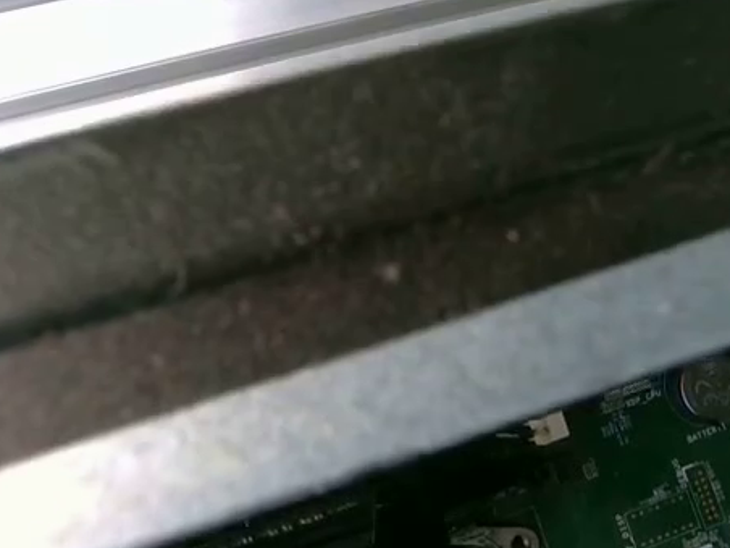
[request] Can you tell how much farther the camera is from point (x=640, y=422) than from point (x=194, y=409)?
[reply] 15.4 cm
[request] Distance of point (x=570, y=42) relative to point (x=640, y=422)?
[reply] 17.5 cm
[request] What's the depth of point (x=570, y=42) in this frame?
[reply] 3.1 cm
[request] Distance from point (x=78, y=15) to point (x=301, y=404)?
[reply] 22.5 cm
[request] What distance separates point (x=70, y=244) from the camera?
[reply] 2.7 cm
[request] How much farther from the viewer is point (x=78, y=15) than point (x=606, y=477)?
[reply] 3.2 cm
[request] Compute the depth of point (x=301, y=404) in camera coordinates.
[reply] 2.9 cm
